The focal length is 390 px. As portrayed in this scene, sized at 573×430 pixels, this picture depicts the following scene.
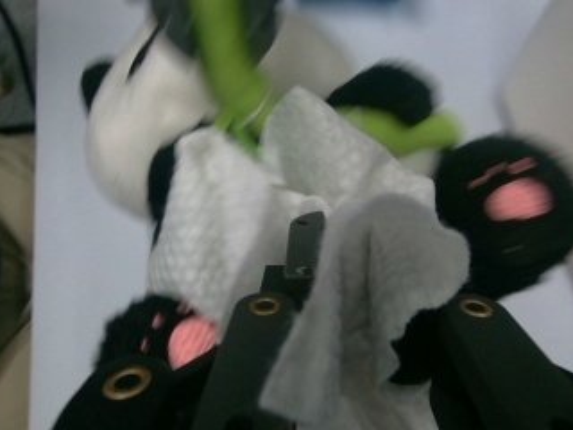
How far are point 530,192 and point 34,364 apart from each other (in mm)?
235

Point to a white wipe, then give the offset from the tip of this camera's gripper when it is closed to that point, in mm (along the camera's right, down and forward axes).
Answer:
(359, 260), offset (0, 3, -30)

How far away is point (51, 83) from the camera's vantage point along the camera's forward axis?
0.286m

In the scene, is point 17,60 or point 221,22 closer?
point 221,22

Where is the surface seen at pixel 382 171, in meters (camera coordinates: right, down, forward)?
(0.026, -0.012, 0.104)

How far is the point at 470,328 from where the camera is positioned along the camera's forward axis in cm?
6.3

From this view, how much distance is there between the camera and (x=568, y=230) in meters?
0.102

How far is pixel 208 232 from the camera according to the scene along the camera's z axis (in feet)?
0.313

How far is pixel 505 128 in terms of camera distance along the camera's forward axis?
28.6 cm

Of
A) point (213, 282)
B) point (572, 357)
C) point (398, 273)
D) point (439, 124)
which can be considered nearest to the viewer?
point (398, 273)

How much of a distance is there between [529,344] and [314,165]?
0.220 ft

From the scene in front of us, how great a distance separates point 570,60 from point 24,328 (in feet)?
1.450

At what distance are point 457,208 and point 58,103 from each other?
11.00 inches

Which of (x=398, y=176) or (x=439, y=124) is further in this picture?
(x=439, y=124)

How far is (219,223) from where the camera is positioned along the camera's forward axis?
95 mm

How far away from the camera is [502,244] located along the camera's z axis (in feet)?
0.343

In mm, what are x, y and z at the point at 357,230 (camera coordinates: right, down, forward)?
(16, 3, 85)

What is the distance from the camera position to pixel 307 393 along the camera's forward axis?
5.5 centimetres
